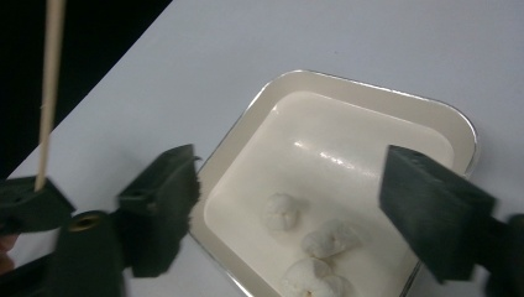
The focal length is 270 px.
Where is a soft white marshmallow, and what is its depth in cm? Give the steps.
Position in the image: (334, 238)
Endpoints: (305, 251), (351, 228)
Size in the image = sqrt((351 - 305)**2 + (251 - 228)**2) = 51 px
True size ~ 3.1 cm
Depth = focal length * true size / size in the image = 270 * 3.1 / 51 = 16.4 cm
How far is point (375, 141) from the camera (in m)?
0.178
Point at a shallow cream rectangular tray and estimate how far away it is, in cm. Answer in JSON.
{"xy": [300, 149], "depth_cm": 20.0}
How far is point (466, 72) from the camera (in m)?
0.177
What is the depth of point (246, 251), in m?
0.177
